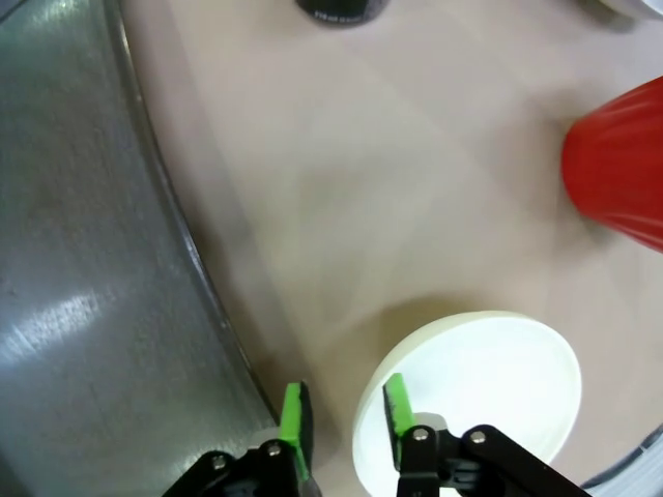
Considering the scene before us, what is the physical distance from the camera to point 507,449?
0.264ft

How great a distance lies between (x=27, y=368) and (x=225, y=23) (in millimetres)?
212

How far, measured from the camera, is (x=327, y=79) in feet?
0.51

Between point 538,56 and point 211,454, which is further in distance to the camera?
point 538,56

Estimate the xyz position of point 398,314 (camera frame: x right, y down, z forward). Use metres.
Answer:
(0.038, 0.029, 0.184)

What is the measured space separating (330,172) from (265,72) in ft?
0.18

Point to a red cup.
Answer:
(622, 171)

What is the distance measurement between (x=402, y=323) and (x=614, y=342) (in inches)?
7.30

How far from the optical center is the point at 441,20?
0.16 m

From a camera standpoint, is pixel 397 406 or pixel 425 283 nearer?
pixel 397 406

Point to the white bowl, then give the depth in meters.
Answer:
[471, 388], 0.168 meters

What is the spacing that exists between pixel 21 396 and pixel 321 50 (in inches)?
10.05

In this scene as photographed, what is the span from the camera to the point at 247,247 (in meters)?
0.17

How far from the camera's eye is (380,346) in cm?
18.7

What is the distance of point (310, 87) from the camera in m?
0.16

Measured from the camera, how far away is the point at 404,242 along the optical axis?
17.7 centimetres

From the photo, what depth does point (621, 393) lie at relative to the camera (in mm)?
235

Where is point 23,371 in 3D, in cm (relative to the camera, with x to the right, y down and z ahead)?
(-17.5, 6.7, 16.2)
